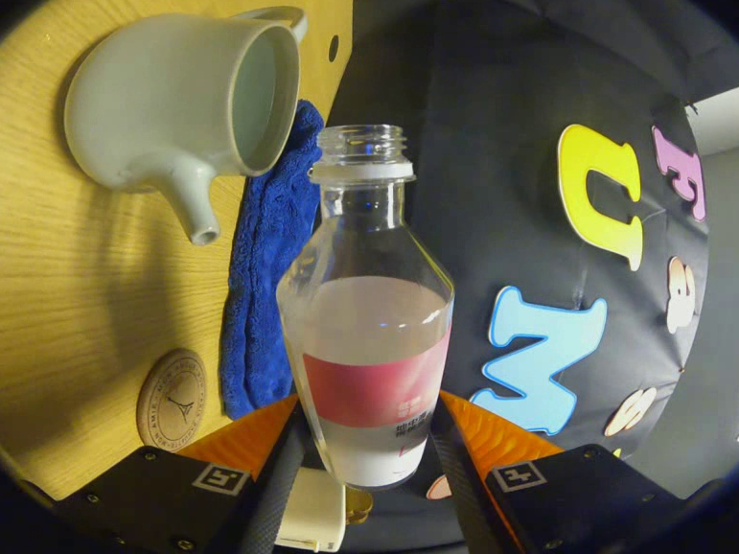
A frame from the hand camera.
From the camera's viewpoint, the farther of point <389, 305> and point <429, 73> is point <429, 73>.
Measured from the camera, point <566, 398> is 51.4 cm away.
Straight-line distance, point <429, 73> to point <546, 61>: 32.8 cm.
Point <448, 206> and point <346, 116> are 26.2 cm apart.
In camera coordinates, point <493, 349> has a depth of 49.3 cm.
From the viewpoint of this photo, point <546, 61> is 44.7 cm away.
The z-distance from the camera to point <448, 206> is 48.9 cm.
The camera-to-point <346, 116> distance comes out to 48.4 cm.
